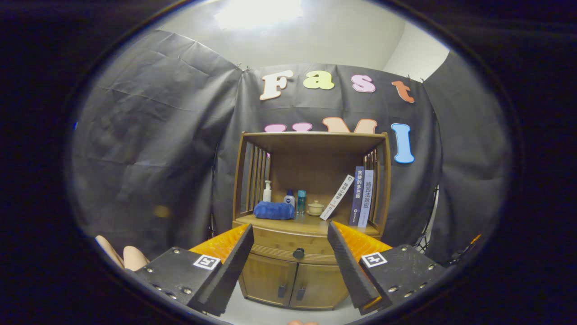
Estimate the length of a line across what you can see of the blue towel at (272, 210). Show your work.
Actual size ≈ 16.7 cm
Edge pixels: (254, 209), (294, 212)
Apparent size = √((294 − 254)² + (212 − 209)²) = 40 px
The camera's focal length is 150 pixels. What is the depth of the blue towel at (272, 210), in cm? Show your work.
Distance from the camera = focal length × actual size / apparent size = 150 × 16.7 / 40 = 62.6 cm
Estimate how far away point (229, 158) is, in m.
0.900
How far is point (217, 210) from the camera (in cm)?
84.1
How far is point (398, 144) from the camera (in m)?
0.765
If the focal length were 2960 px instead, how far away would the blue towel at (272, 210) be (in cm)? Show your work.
Distance from the camera = focal length × actual size / apparent size = 2960 × 16.7 / 40 = 1235.8 cm
